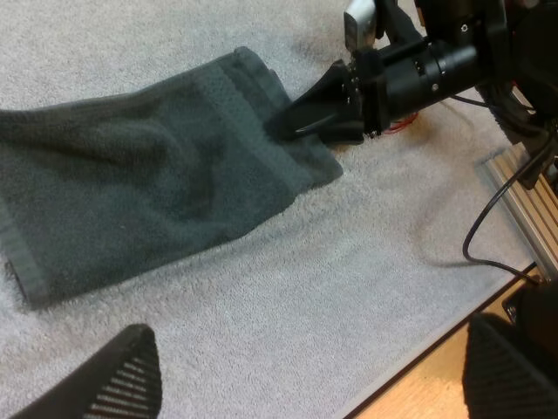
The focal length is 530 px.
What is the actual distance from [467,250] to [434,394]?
6.16 inches

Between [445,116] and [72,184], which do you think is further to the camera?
[445,116]

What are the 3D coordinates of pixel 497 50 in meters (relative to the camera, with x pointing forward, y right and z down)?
(0.405, 0.157, -0.128)

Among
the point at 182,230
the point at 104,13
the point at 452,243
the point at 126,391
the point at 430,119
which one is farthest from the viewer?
the point at 430,119

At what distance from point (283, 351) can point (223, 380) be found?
5.4 cm

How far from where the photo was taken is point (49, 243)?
36.2cm

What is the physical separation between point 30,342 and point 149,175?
143 mm

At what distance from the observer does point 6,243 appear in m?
0.350

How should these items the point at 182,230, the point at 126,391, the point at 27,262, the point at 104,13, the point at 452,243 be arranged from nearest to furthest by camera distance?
the point at 126,391, the point at 27,262, the point at 182,230, the point at 104,13, the point at 452,243

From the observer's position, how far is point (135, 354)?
0.086 meters

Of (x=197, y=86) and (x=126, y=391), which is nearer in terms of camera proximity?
(x=126, y=391)

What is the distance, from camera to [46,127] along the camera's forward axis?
0.389m

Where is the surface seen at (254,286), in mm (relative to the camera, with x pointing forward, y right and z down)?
(421, -29, 54)

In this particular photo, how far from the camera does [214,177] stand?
436mm

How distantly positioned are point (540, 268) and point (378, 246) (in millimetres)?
216

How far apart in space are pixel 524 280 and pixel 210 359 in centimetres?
36.4

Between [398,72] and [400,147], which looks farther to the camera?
[400,147]

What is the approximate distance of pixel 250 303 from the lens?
0.415m

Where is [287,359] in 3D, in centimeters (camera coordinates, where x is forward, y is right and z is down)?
(41.1, -0.3, 10.8)

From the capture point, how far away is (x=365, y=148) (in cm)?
53.7

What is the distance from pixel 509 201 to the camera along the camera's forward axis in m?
0.599

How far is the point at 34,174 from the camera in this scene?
37.4 cm

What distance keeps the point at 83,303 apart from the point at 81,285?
1.2 cm
